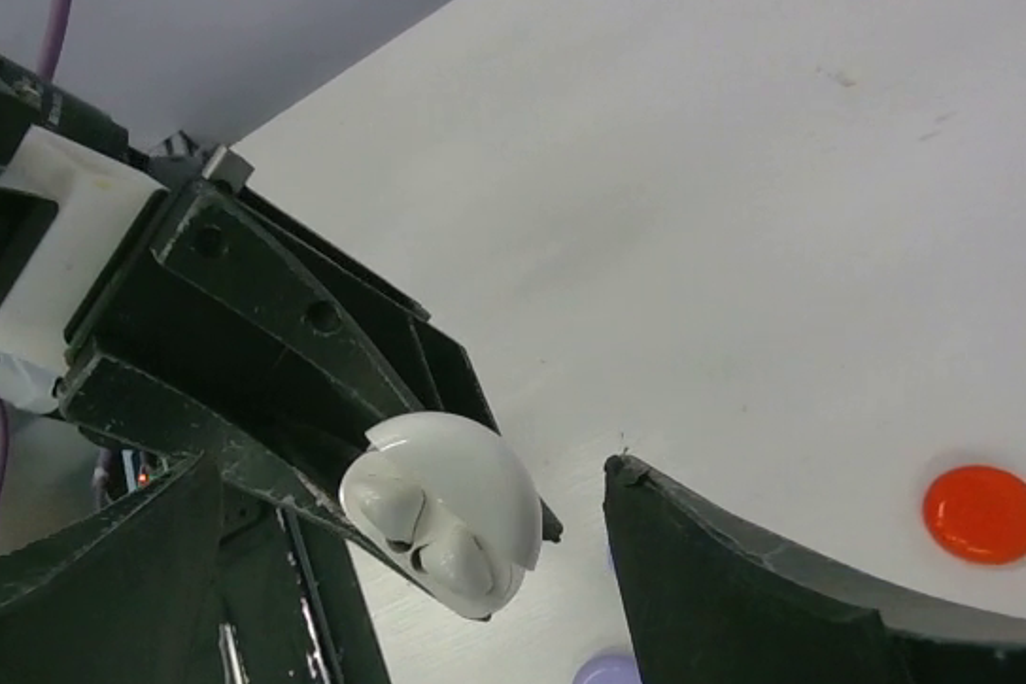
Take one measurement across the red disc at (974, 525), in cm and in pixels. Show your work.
Physical size: about 4.7 cm
Opposite edges: (974, 465), (974, 562)
Apparent size = 562 - 465 = 97 px
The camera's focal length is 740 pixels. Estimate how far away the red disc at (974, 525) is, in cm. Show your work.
Distance from the camera = focal length * physical size / apparent size = 740 * 4.7 / 97 = 35.9 cm
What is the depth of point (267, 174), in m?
0.66
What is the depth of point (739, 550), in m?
0.09
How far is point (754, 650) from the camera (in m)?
0.08
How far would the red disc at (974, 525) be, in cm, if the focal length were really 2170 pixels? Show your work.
Distance from the camera = focal length * physical size / apparent size = 2170 * 4.7 / 97 = 105.1 cm
